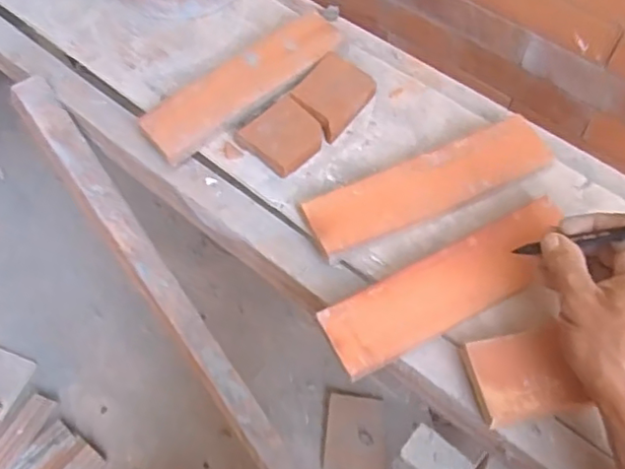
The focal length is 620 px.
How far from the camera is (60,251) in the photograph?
5.377 ft

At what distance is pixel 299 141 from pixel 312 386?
990 millimetres

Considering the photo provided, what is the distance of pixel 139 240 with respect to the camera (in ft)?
2.265

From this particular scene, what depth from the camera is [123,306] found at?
1493 millimetres

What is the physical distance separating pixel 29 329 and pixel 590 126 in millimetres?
1362

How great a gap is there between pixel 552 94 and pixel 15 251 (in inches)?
55.27

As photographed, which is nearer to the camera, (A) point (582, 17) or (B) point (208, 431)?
(A) point (582, 17)

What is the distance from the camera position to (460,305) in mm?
488

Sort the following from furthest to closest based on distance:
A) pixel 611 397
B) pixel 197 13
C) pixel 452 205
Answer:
pixel 197 13
pixel 452 205
pixel 611 397

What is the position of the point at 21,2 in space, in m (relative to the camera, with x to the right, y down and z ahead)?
(-0.328, -0.261, 0.695)

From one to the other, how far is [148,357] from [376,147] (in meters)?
1.043

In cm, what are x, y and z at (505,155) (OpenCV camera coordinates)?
(17.0, -7.0, 54.5)

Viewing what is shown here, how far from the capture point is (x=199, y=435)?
1413 millimetres

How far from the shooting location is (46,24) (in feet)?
2.238

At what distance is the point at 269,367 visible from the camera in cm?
150.6

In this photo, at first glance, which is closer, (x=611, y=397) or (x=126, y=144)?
(x=611, y=397)

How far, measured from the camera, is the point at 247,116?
599mm

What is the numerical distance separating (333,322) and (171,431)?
41.19 inches

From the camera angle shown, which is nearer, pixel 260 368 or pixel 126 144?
pixel 126 144

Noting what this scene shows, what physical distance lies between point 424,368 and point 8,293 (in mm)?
1450

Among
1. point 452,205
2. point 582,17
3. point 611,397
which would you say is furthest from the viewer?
point 582,17

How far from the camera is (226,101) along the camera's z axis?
59.7cm

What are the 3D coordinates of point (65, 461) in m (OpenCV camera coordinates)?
(-0.544, 0.501, 1.362)
